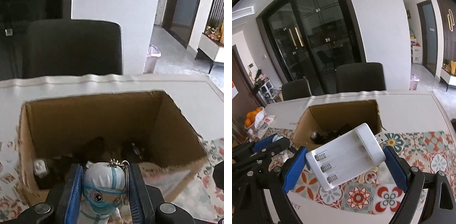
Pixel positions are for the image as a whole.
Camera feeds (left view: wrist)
1. Tell me how far into the scene the small figurine keychain at [103, 200] sits, measured from the camera.
[1] 0.096 m
[2] 0.175 m
1
2. Is the open cardboard box at [177, 137] nearer than 0.6 m to the camera or not?
[1] Yes
[2] No
1
3. Is the point at [214, 20] at a shallower depth than the point at [57, 13]?
[1] Yes
[2] No
2
4. Tell which is farther away: the point at [108, 106] or the point at [79, 57].
[1] the point at [79, 57]
[2] the point at [108, 106]
1
5. hey which is further back, the point at [153, 72] or the point at [160, 127]
[1] the point at [153, 72]
[2] the point at [160, 127]
1
6. distance from camera to the point at [140, 64]?
[1] 2.345 m
[2] 3.311 m
[3] 1.661 m
[4] 4.674 m
3
7. Say how far the small figurine keychain at [103, 200] is from the open cardboard box at [177, 137].
[1] 0.249 m
[2] 0.439 m
1
